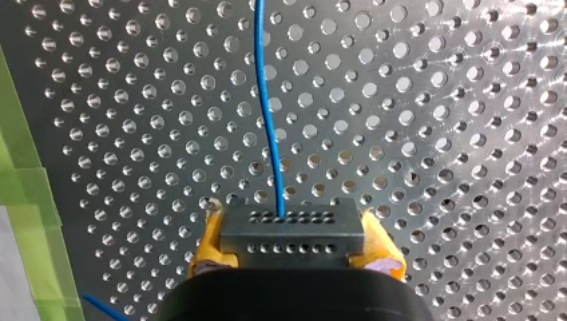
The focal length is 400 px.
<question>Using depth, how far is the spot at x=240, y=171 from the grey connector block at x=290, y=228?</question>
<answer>Around 16.0 centimetres, point to point.</answer>
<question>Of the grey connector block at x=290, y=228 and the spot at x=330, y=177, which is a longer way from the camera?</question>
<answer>Probably the spot at x=330, y=177.</answer>
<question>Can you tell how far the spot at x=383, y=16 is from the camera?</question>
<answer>About 23.4 centimetres from the camera.</answer>
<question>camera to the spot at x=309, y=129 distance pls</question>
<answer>Estimated at 25.9 centimetres.</answer>
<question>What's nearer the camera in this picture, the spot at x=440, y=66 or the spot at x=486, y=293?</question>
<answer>The spot at x=440, y=66, it seems.</answer>
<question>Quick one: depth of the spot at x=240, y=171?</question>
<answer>I'd say 27.2 centimetres.</answer>
